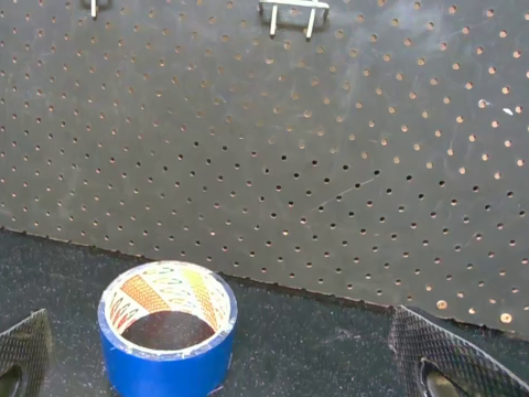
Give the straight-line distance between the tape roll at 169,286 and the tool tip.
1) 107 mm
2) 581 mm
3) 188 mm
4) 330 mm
3)
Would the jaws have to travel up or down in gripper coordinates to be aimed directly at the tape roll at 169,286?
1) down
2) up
1)
